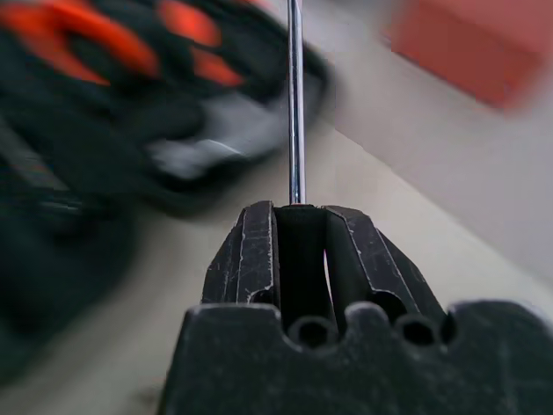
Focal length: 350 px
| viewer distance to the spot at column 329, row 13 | 29.7cm |
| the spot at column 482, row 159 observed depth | 24.7cm |
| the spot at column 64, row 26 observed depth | 20.9cm |
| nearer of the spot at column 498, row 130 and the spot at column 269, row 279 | The spot at column 269, row 279 |
